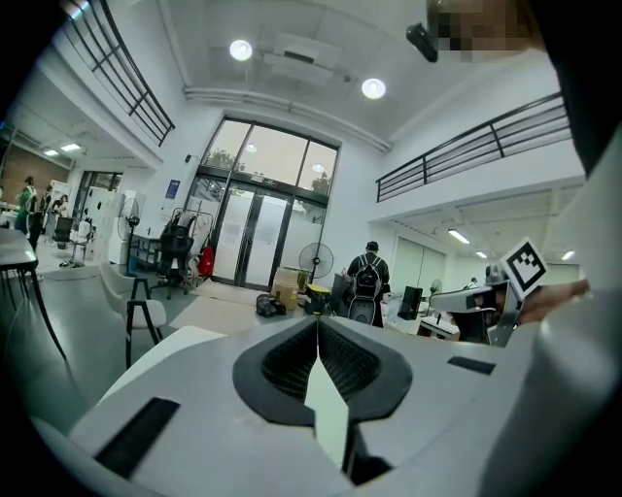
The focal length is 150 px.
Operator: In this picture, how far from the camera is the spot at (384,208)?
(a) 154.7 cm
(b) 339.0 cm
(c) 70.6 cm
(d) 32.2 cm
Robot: b
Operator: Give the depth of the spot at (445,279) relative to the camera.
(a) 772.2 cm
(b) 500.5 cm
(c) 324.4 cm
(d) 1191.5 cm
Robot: b
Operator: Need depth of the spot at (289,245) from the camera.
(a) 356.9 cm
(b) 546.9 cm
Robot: a
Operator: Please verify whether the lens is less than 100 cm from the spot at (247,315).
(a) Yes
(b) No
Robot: b
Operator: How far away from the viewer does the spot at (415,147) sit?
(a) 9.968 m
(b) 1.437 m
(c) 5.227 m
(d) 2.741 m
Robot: d
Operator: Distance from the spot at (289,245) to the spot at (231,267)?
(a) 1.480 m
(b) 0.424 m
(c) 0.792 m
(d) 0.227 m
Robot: a
